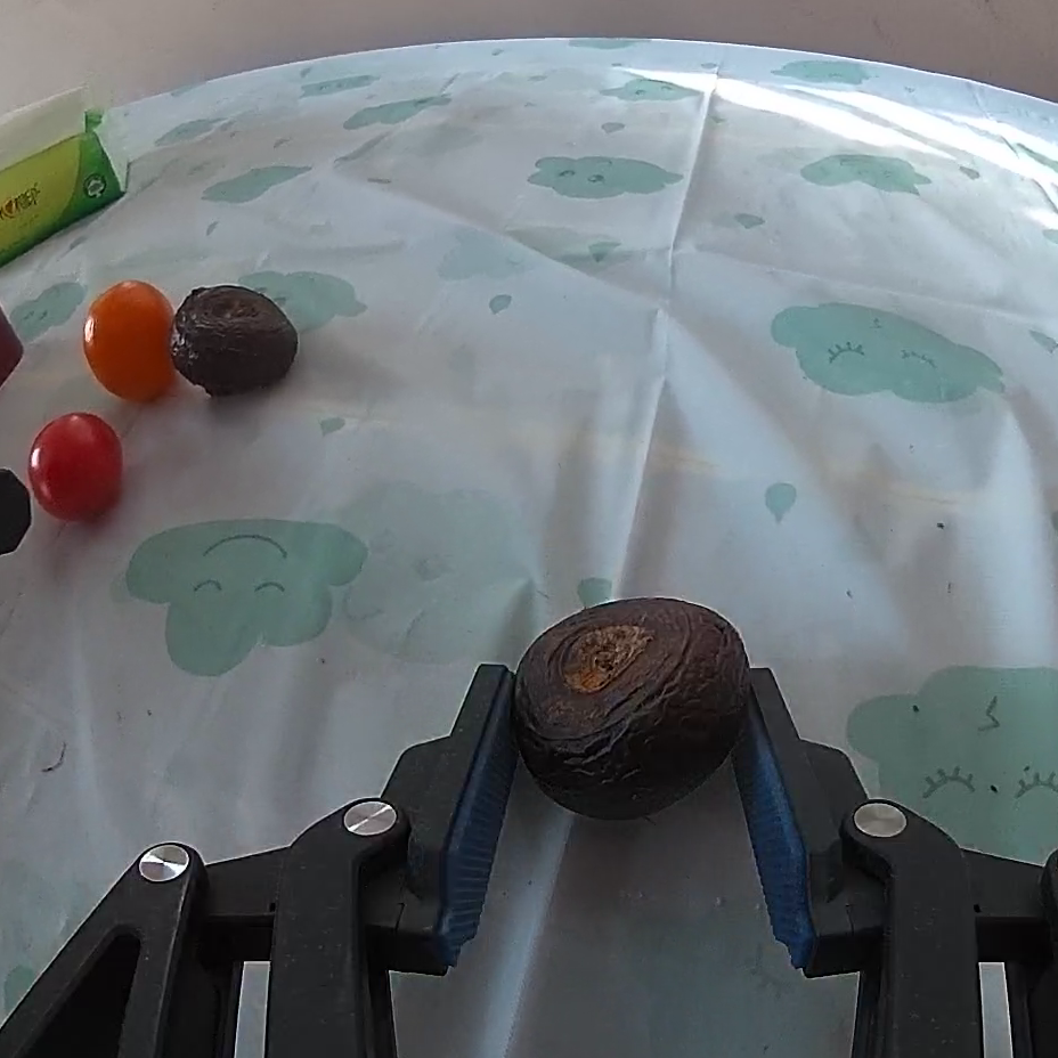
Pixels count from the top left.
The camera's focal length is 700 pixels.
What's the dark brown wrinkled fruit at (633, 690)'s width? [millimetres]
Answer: Roughly 36 millimetres
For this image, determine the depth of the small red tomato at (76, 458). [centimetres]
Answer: Roughly 14.8 centimetres
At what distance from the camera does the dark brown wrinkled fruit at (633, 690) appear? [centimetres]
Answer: Roughly 10.1 centimetres
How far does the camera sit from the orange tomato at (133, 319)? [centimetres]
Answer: Roughly 17.3 centimetres
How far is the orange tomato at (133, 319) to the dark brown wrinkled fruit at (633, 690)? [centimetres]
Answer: Roughly 18.8 centimetres
